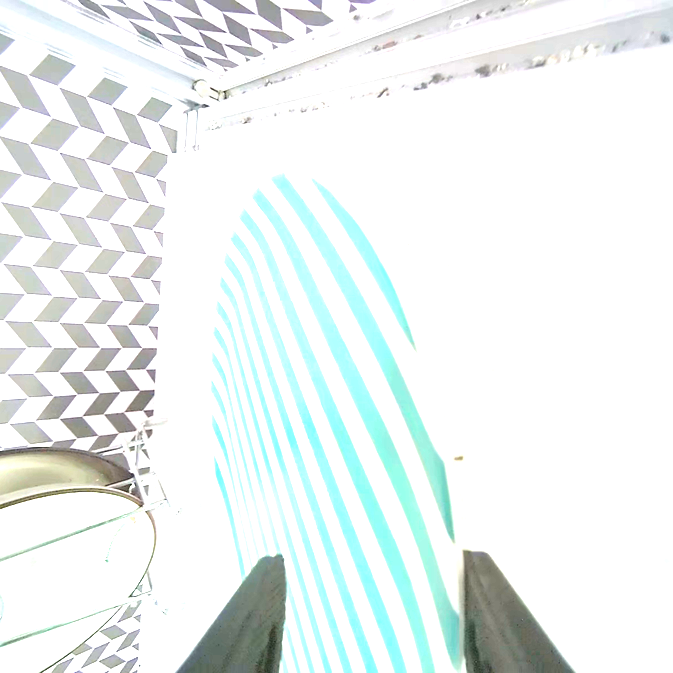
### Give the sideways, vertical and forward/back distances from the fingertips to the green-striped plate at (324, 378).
0.3 centimeters to the left / 0.1 centimeters up / 7.8 centimeters forward

